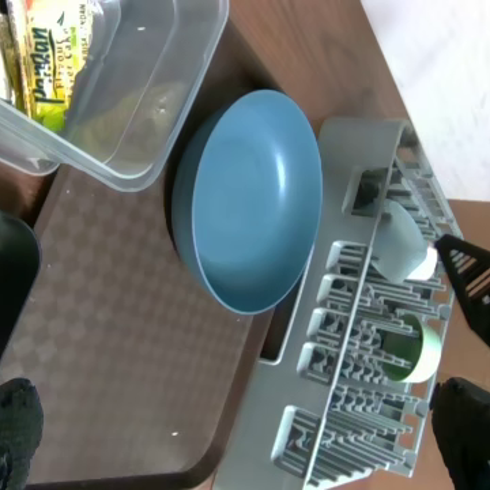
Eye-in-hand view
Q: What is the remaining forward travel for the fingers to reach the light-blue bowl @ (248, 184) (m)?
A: About 0.359 meters along the axis.
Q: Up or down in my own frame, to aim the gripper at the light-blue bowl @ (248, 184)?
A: The gripper should go down.
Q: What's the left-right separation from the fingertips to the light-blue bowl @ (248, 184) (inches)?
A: Approximately 0.5 inches to the right.
